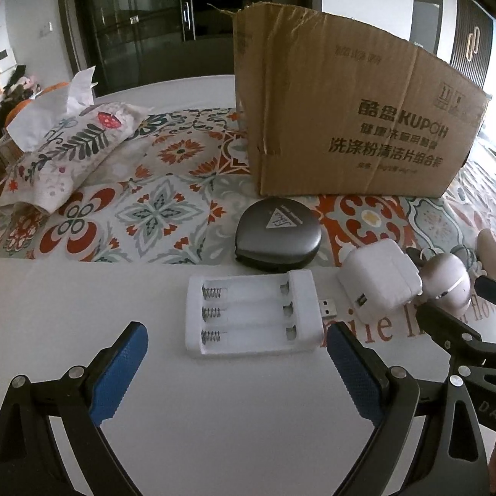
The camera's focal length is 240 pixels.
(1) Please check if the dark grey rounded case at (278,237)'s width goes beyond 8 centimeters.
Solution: nope
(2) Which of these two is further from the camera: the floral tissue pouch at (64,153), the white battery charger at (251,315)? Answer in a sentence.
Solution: Given the floral tissue pouch at (64,153) and the white battery charger at (251,315), the farther one from the lens is the floral tissue pouch.
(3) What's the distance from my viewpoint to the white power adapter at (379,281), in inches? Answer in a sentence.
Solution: The range from the camera to the white power adapter at (379,281) is 4.5 inches.
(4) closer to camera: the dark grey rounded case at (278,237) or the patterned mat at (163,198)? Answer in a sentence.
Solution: Of the dark grey rounded case at (278,237) and the patterned mat at (163,198), the camera is closer to the dark grey rounded case.
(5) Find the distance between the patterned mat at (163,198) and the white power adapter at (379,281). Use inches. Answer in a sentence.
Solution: The white power adapter at (379,281) lies at a distance from the patterned mat at (163,198) of about 7.1 inches.
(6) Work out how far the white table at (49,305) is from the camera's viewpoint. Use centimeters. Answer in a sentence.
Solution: The estimated depth of the white table at (49,305) from the camera is 14.1 centimeters.
